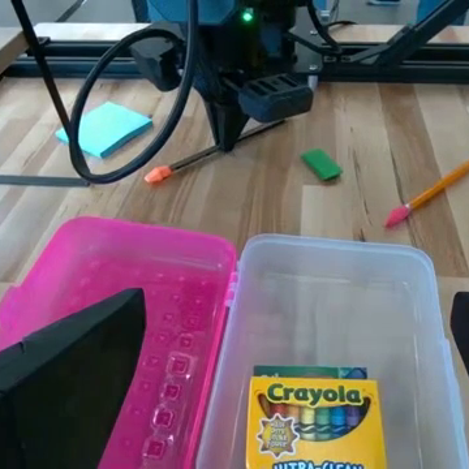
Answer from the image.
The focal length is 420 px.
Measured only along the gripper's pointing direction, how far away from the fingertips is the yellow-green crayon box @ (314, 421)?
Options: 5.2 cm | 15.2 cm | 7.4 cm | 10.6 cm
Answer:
7.4 cm
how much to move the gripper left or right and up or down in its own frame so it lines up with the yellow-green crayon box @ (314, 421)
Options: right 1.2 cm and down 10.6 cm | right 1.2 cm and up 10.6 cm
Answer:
right 1.2 cm and down 10.6 cm
